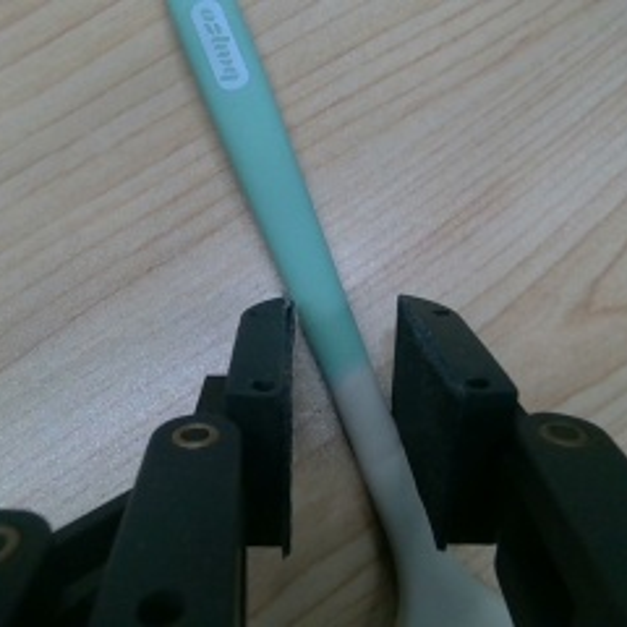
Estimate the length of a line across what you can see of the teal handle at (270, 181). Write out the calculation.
Actual size ≈ 1.2 cm
Endpoints: (244, 192), (298, 171)
Size in pixels = √((298 - 244)² + (192 - 171)²) = 58 px
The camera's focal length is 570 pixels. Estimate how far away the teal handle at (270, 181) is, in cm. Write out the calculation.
Depth = focal length · actual size / size in pixels = 570 · 1.2 / 58 = 11.8 cm
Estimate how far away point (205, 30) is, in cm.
12.5
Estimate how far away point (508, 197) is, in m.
0.121
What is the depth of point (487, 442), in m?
0.072
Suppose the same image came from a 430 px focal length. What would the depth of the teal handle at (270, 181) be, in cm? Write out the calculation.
Depth = focal length · actual size / size in pixels = 430 · 1.2 / 58 = 8.9 cm
